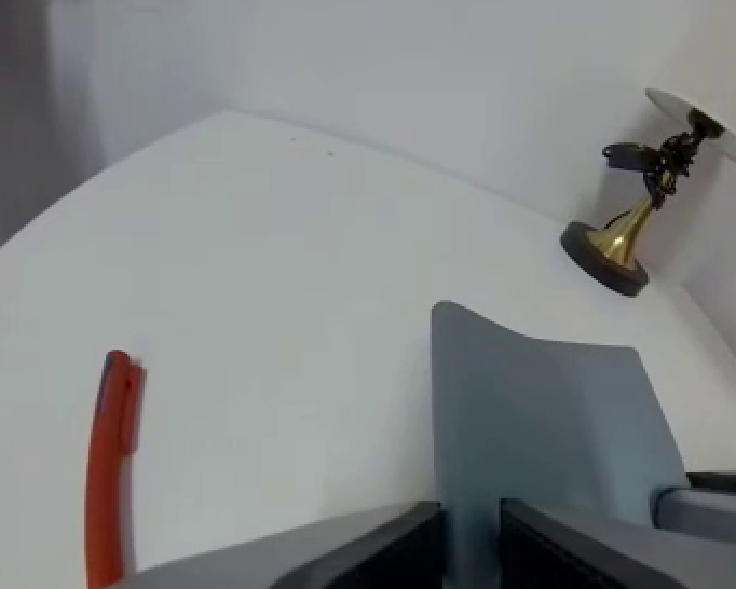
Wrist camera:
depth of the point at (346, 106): 41.2 cm
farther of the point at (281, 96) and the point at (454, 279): the point at (281, 96)
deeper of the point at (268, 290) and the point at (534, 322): the point at (534, 322)
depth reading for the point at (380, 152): 42.6 cm
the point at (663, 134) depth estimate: 31.2 cm
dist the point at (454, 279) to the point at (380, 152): 25.8 cm
